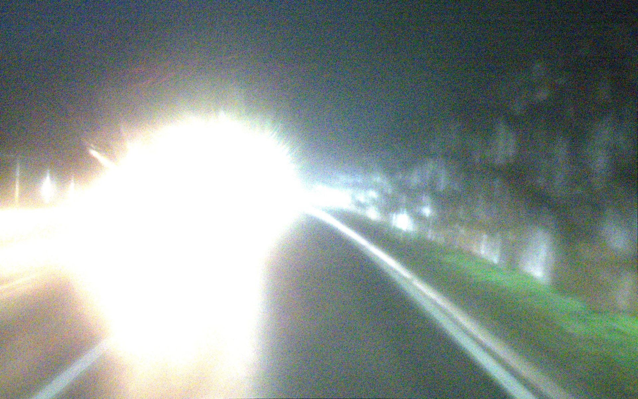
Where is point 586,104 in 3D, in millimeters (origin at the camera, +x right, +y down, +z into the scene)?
(3149, -1055, 13306)

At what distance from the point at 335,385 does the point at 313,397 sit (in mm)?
531

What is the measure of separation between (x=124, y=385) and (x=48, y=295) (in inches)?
276

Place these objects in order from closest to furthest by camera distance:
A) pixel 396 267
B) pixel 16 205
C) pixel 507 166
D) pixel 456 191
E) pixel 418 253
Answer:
pixel 507 166 < pixel 396 267 < pixel 418 253 < pixel 456 191 < pixel 16 205

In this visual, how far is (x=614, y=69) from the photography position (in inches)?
500

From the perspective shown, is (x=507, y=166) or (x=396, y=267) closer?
(x=507, y=166)

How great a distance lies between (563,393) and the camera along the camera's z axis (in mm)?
7980

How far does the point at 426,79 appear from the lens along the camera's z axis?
59539 mm

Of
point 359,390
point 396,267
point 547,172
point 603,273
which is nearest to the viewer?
point 359,390

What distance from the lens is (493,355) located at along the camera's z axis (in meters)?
9.98

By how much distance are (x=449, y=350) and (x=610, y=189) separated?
270 centimetres

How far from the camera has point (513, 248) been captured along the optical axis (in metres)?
16.5

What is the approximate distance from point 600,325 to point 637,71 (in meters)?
2.88

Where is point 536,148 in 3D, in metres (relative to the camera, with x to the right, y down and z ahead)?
(3.12, -0.66, 16.15)

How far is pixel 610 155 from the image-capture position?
11811 millimetres

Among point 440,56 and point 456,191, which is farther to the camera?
point 440,56

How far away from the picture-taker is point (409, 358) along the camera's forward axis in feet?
32.5

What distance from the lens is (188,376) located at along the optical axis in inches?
347

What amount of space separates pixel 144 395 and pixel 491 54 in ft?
124

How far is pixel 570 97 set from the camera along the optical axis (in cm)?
1436

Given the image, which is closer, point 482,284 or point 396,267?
point 482,284

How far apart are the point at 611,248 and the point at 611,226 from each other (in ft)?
0.78

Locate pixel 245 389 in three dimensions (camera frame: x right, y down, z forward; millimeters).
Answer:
(-527, 1426, 8416)
